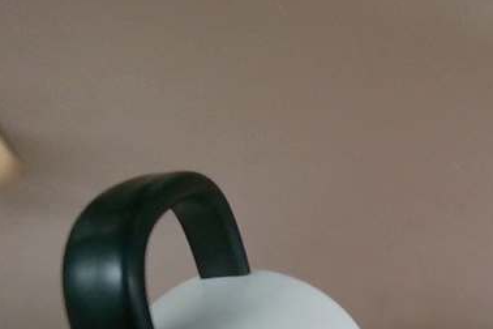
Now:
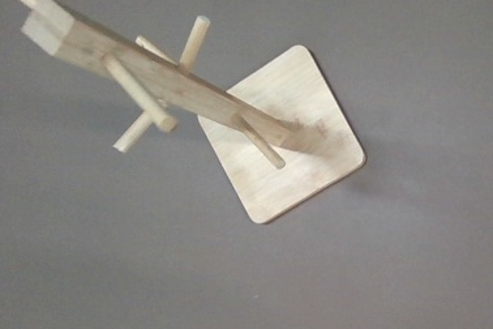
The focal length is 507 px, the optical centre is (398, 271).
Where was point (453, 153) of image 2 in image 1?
[141, 144]
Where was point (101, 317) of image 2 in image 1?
out of view
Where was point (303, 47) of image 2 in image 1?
out of view
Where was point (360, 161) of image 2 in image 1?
[3, 161]
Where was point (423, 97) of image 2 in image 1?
[92, 73]
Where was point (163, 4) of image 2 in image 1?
out of view
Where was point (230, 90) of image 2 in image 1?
out of view
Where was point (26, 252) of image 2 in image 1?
out of view
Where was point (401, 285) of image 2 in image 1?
out of view
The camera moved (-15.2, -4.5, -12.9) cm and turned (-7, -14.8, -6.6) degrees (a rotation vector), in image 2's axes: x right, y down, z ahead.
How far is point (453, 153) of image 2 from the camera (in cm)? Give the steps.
Match in image 1: (141, 144)
Lens distortion: small
Corrected for the turn = (141, 144) rotated by (7, 14.8, 6.6) degrees = (301, 69)
Shift in x = 301 - 453 = -152 px
Pixels from centre = 301 - 398 = -97 px
Depth = (focal length × move right - pixels from centre × move ahead) / shift = (507 × (-15.2) - (-97) × (-12.9)) / (-152) = (-7706.4 - 1251.3) / (-152) = -8957.7 / (-152) = 58.9 cm
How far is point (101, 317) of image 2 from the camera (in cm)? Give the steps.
Match in image 1: out of view, so can't triangulate
Estimated depth ≈ 67.5 cm
